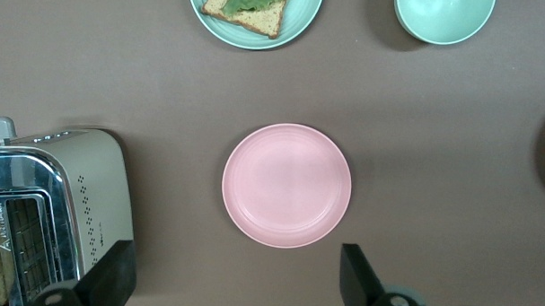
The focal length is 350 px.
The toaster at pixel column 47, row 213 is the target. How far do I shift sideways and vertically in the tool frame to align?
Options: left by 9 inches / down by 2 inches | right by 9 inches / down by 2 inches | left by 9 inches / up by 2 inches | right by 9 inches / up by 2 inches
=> left by 9 inches / down by 2 inches
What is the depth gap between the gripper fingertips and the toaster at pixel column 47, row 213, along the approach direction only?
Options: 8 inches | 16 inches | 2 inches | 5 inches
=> 8 inches
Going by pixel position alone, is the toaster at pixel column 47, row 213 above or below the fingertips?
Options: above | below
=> above
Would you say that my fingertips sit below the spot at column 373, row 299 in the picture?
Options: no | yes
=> no
